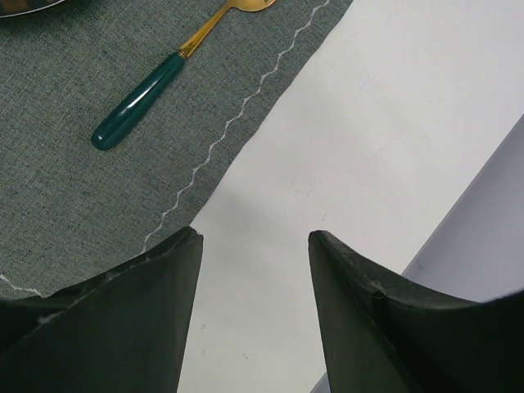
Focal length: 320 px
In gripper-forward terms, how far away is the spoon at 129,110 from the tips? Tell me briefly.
Something like 4.0 in.
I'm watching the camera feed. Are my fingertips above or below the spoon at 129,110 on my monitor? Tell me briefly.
In the photo, the fingertips are below the spoon at 129,110.
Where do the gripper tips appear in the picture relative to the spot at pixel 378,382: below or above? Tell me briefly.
In the picture, the gripper tips are above the spot at pixel 378,382.
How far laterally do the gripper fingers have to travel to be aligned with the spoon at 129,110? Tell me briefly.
Approximately 3.4 in left.
